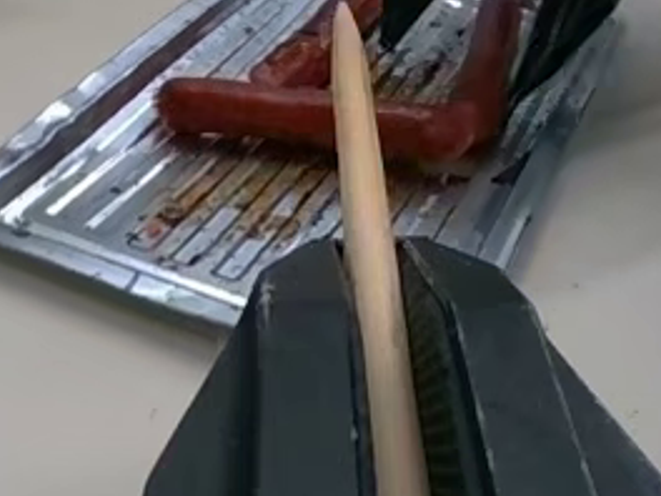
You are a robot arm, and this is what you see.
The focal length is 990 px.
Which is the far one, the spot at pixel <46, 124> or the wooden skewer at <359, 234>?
the spot at pixel <46, 124>
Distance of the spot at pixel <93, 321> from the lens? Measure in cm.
22.7 cm
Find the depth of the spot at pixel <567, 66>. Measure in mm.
335 mm
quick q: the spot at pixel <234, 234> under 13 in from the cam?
yes
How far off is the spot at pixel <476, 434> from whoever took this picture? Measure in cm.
6.8 cm
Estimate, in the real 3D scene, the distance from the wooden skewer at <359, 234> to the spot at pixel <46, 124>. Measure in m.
0.202 m
